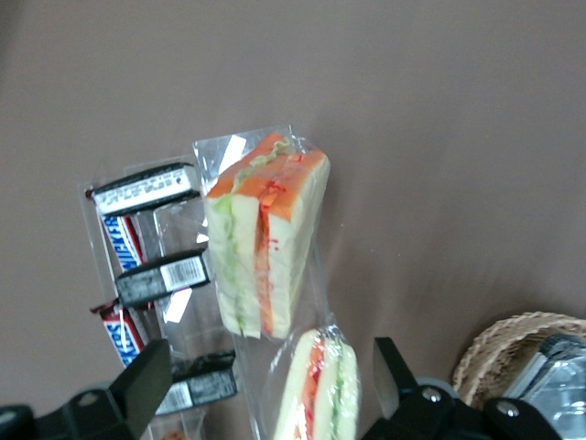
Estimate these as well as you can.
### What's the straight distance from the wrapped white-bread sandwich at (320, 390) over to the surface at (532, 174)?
Roughly 36.1 centimeters

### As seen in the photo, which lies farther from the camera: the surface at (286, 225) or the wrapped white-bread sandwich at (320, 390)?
The wrapped white-bread sandwich at (320, 390)

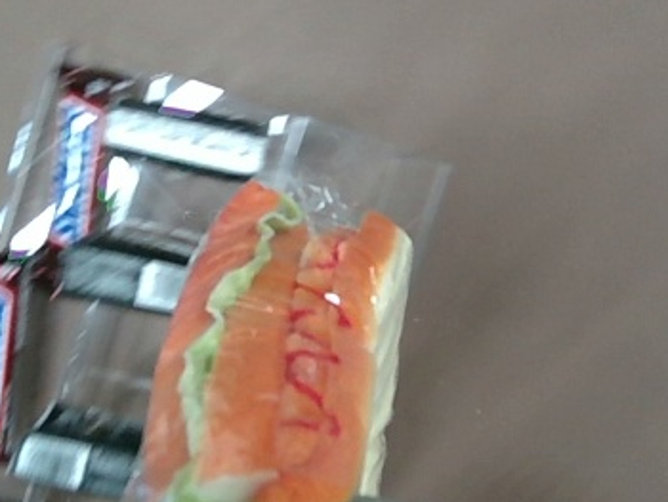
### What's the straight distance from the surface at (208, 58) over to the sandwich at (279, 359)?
Roughly 39.1 centimeters

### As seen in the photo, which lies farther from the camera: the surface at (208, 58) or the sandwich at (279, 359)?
The surface at (208, 58)

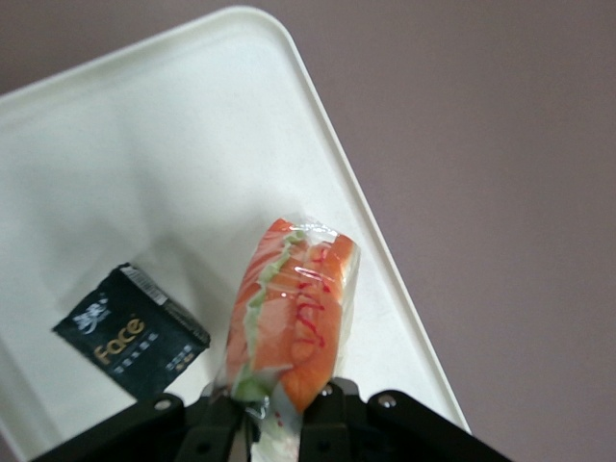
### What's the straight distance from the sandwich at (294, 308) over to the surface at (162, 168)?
Roughly 17.0 centimeters

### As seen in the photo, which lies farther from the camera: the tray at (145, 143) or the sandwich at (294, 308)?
The tray

